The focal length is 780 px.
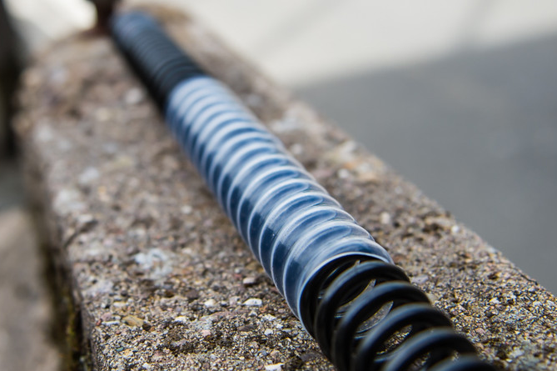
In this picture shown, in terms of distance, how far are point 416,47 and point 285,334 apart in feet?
15.1

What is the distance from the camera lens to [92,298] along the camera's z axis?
47.1 inches

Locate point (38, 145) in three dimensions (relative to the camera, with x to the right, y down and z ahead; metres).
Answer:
(-0.52, -0.09, 1.66)

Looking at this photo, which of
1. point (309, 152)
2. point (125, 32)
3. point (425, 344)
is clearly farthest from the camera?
point (125, 32)

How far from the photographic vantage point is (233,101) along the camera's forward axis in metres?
1.53

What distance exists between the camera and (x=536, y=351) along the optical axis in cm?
107

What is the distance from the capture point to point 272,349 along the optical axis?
3.64ft

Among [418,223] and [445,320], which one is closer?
[445,320]

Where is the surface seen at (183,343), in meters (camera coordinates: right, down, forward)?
(-0.14, 0.22, 1.11)

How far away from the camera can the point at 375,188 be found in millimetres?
1456

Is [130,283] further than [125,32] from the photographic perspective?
No

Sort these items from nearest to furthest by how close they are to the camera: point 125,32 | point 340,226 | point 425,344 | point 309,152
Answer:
point 425,344 < point 340,226 < point 309,152 < point 125,32

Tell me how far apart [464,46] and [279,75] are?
1340 millimetres

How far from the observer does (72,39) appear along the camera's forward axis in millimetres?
2096

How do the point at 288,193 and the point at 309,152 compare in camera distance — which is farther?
the point at 309,152

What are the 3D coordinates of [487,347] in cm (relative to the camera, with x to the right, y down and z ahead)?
(27, 21, 107)

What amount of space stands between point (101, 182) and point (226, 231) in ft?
0.97

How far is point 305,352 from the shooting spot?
1.11 meters

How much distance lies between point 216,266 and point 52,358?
2.13 feet

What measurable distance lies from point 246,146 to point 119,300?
13.8 inches

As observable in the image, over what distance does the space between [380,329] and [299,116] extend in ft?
2.70

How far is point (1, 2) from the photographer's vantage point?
162 inches

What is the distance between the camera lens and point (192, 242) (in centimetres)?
134
